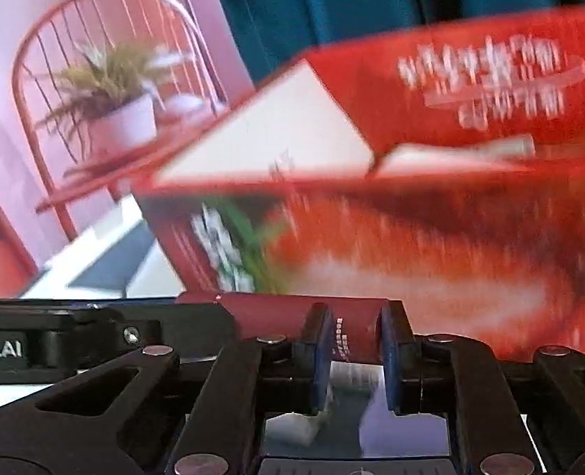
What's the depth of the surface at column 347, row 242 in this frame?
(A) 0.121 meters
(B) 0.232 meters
B
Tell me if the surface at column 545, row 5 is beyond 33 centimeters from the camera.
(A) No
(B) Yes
B
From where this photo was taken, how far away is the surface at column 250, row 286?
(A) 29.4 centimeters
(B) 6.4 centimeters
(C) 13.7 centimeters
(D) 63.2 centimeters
A
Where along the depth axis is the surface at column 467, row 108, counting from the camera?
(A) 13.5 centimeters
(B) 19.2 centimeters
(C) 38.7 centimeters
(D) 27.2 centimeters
C
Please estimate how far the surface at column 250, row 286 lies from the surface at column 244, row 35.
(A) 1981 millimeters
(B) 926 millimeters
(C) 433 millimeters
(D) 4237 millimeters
C
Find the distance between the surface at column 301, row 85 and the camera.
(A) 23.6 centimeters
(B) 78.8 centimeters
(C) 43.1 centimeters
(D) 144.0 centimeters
C
